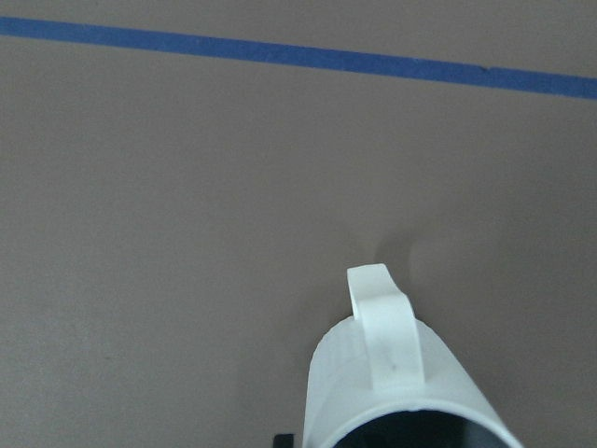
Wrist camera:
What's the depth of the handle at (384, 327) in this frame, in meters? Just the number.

0.157

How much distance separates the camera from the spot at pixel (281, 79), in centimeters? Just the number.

22.3

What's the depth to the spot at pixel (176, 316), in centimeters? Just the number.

24.8

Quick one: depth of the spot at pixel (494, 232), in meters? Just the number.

0.221

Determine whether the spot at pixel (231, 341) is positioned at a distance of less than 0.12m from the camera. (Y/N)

N.

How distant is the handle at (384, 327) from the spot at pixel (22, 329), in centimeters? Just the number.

22.4

